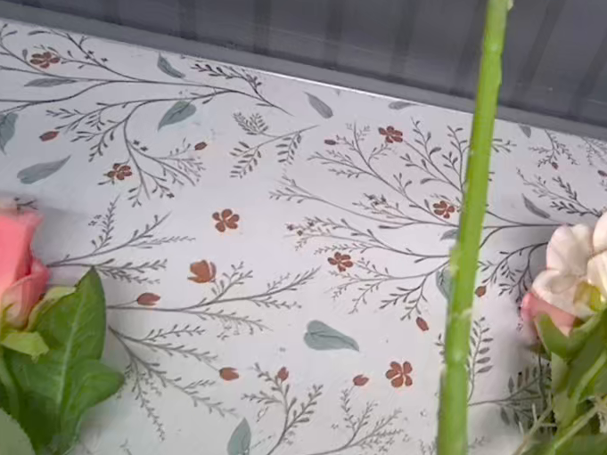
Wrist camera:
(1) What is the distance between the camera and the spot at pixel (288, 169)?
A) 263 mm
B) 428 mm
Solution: B
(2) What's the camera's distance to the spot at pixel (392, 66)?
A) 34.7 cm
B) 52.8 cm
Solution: B
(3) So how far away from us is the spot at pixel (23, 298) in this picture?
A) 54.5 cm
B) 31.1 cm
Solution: B
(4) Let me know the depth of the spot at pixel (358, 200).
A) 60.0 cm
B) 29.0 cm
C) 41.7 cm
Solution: C
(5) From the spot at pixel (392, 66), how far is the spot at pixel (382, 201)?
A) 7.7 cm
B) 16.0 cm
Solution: B
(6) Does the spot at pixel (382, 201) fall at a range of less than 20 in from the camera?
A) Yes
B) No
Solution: A
